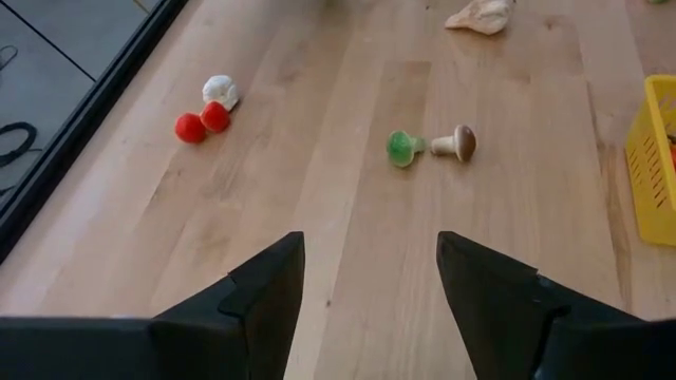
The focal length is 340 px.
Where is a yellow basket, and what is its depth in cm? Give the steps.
Pixel: (649, 156)
Opposite edges: (650, 76), (650, 242)
Apparent size = 242 − 76 = 166 px
True size ≈ 11.3 cm
Distance from the camera = focal length × true size ÷ apparent size = 340 × 11.3 ÷ 166 = 23.1 cm
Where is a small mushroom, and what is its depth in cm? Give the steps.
Pixel: (458, 144)
Opposite edges: (440, 137), (475, 146)
Apparent size = √((475 − 440)² + (146 − 137)²) = 36 px
True size ≈ 2.9 cm
Distance from the camera = focal length × true size ÷ apparent size = 340 × 2.9 ÷ 36 = 27.4 cm
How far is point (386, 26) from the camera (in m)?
0.393
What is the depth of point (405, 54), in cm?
36.5
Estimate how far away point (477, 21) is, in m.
0.346
